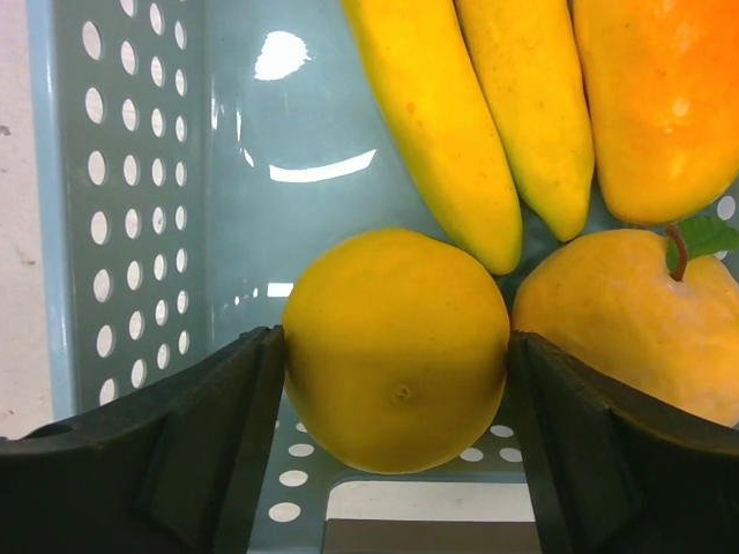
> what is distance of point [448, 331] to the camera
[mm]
About 134mm from the camera.
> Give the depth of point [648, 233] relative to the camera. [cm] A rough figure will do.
Around 15cm.
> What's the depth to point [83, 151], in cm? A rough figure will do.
Maybe 12cm.
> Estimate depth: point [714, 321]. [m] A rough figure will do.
I'd say 0.13m.
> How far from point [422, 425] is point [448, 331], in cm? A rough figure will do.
roughly 3cm
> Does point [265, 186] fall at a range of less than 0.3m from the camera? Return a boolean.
True
